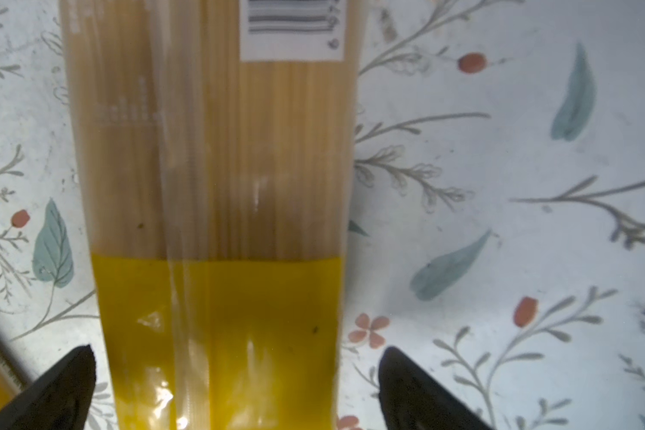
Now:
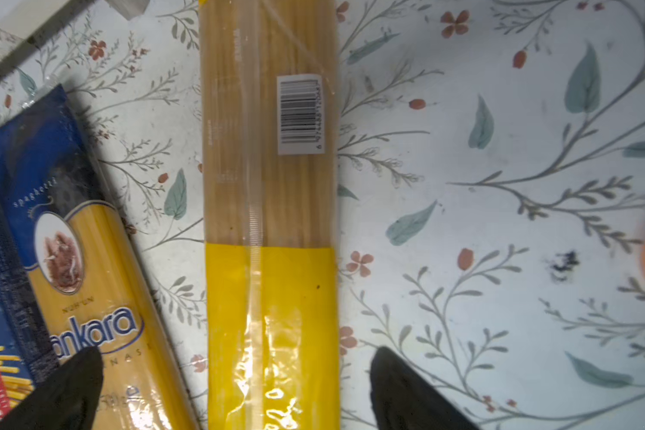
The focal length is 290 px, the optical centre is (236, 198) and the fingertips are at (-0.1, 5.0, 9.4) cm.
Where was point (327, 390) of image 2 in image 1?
out of view
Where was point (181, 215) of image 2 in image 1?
[67, 279]
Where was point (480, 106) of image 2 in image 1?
[578, 66]
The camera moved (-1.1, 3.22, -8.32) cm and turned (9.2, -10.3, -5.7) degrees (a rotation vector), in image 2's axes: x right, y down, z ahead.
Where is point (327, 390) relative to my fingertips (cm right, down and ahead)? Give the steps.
Match in image 1: out of view, so can't triangulate
Depth by eye ≈ 15.8 cm
Right of the camera ≈ 5.0 cm
Down from the camera ≈ 9.8 cm
Offset = (right, down, depth) - fingertips = (5.0, 9.8, 15.8) - (-0.1, 5.0, 9.4) = (5.1, 4.8, 6.4) cm
Is that point where the fingertips would close? no
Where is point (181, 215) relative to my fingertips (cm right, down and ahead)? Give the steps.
Match in image 1: (67, 279)
Lens distortion: small
With the camera's turn undone = (67, 279) rotated by (-9.2, 10.3, 5.7) degrees = (115, 308)
Shift in y = 308 - 215 = 93 px
Pixels from centre = 308 - 198 = 110 px
Depth = (focal length · move down - pixels from centre · move ahead) / shift = (290 · 3.22 - 110 · (-8.32)) / 93 = (933.8 - (-915.2)) / 93 = 1849 / 93 = 19.9 cm
Right of the camera = (x - centre x) · depth / focal length = (181 - 236) · 19.9 / 290 = -3.8 cm
Down from the camera = (y - centre y) · depth / focal length = (215 - 198) · 19.9 / 290 = 1.2 cm
Offset = (right, down, depth) - fingertips = (-3.8, 1.2, 19.9) - (-0.1, 5.0, 9.4) = (-3.7, -3.8, 10.5) cm
Is that point where the fingertips would close? no
